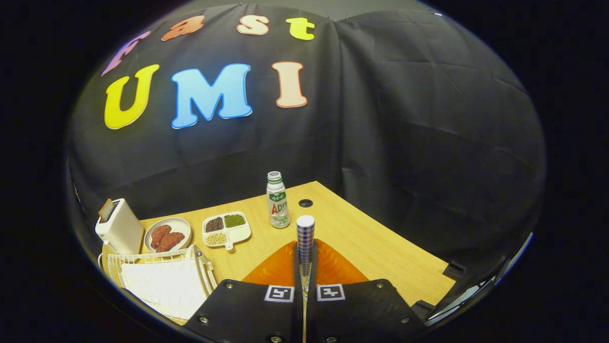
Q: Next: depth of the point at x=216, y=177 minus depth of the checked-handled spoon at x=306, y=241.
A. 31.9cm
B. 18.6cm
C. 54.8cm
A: C
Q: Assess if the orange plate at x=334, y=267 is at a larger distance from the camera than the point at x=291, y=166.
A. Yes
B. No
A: B
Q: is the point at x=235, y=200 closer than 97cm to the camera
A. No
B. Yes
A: B
